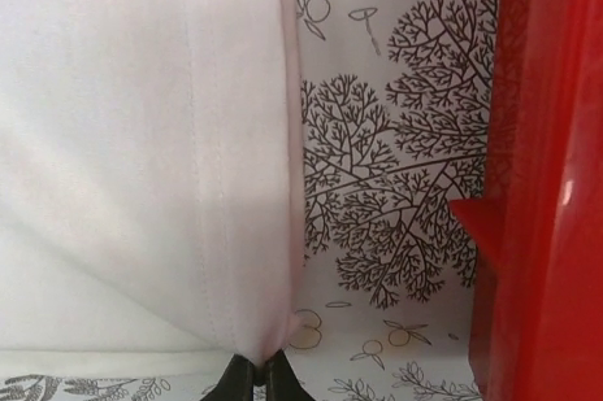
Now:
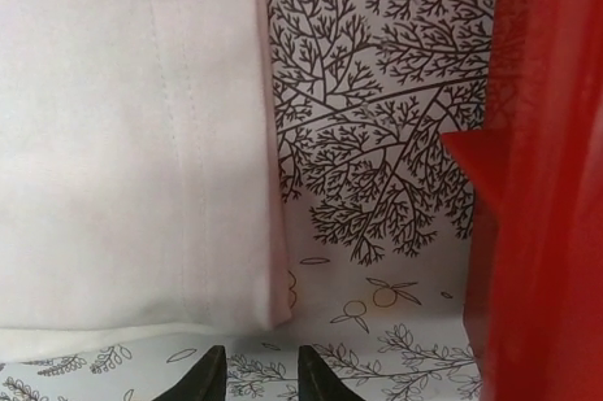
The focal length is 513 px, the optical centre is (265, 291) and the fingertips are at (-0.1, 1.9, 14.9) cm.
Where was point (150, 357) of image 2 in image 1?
[186, 389]
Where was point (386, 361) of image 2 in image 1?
[399, 395]
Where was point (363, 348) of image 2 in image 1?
[379, 383]
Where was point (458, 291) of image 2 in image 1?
[463, 333]
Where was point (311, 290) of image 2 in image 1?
[334, 330]
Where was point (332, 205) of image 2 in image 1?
[354, 257]
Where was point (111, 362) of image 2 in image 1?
[151, 393]
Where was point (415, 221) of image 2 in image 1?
[426, 271]
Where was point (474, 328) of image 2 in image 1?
[478, 367]
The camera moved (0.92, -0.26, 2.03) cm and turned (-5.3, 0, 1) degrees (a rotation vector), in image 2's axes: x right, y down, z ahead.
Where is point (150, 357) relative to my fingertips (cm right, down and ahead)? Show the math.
Same point in image 1: (186, 389)
Lens distortion: small
With the camera's turn undone = (186, 389) rotated by (5.3, 0, -1) degrees = (188, 342)
Parallax in x = 188 - 150 = 38 px
Pixels from centre = 188 - 265 = -77 px
Depth = (focal length · move right - pixels from centre · move ahead) / parallax = (513 · 0.92 - (-77) · 2.03) / 38 = (471.96 - (-156.31)) / 38 = 628.27 / 38 = 16.5 cm
Right of the camera = (x - centre x) · depth / focal length = (150 - 265) · 16.5 / 513 = -3.7 cm
Down from the camera = (y - centre y) · depth / focal length = (357 - 291) · 16.5 / 513 = 2.1 cm
From the fingertips = (right, down, depth) - fingertips = (-3.7, 2.1, 16.5) - (-0.1, 1.9, 14.9) = (-3.6, 0.2, 1.6) cm
Between the fingers? maybe
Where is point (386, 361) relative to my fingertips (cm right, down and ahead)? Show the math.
Same point in image 1: (399, 395)
Lens distortion: small, but the shift is too small to rely on once the turn is undone
Depth by eye ≈ 15.6 cm
Right of the camera = (x - centre x) · depth / focal length = (386 - 265) · 15.6 / 513 = 3.7 cm
Down from the camera = (y - centre y) · depth / focal length = (361 - 291) · 15.6 / 513 = 2.1 cm
From the fingertips = (right, down, depth) - fingertips = (3.7, 2.1, 15.6) - (-0.1, 1.9, 14.9) = (3.8, 0.2, 0.7) cm
Between the fingers? maybe
